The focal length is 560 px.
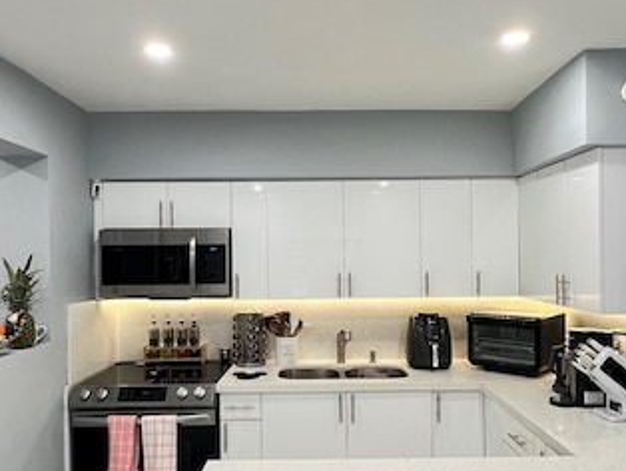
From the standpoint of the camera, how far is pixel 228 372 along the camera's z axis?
3.46m

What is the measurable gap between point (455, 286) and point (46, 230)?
7.91ft

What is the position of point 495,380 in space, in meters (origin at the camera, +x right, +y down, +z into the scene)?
(1.06, 0.85, 3.19)

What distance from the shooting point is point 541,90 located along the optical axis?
3048 millimetres

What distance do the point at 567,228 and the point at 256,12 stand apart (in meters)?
1.85

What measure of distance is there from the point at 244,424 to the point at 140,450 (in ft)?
1.92

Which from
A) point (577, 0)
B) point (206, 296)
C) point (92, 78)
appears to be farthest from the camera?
point (206, 296)

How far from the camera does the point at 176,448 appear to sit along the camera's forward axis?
3052 mm

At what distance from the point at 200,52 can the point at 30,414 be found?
75.9 inches

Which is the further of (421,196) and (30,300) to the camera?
(421,196)

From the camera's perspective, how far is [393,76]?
9.39 ft

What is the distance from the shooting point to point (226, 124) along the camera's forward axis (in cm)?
353

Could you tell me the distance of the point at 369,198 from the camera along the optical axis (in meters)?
3.56

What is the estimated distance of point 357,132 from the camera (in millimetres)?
3550

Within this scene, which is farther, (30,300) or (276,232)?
(276,232)

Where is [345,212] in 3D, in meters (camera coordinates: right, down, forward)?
(0.21, -0.14, 3.56)

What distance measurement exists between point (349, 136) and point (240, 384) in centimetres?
166

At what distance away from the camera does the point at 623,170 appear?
252 centimetres

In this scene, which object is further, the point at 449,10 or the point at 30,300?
the point at 30,300

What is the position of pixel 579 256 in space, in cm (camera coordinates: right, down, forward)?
(130, 11, 269)

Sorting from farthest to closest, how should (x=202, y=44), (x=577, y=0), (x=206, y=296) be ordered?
(x=206, y=296)
(x=202, y=44)
(x=577, y=0)

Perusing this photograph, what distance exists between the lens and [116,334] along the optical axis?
3816 mm

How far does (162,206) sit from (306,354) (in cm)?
138
